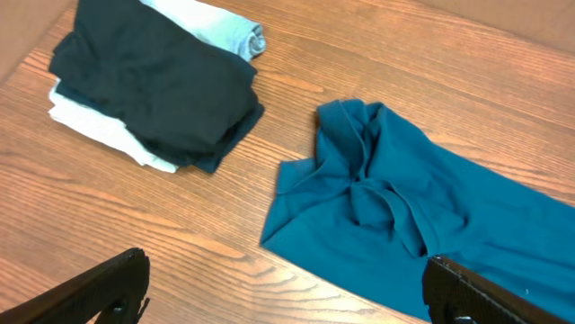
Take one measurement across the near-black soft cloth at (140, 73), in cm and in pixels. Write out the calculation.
Physical size ≈ 27.0 cm
Edge pixels: (69, 34), (247, 133)
Size in the image = √((247 − 69)² + (133 − 34)²) = 204 px
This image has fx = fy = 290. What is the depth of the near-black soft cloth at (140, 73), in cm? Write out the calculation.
Distance from the camera = focal length × physical size ÷ size in the image = 290 × 27.0 ÷ 204 = 38.4 cm
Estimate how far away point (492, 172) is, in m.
0.439
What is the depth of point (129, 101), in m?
0.373
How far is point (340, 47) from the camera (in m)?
0.508
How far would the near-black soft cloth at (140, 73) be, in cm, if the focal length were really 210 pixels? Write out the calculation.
Distance from the camera = focal length × physical size ÷ size in the image = 210 × 27.0 ÷ 204 = 27.8 cm
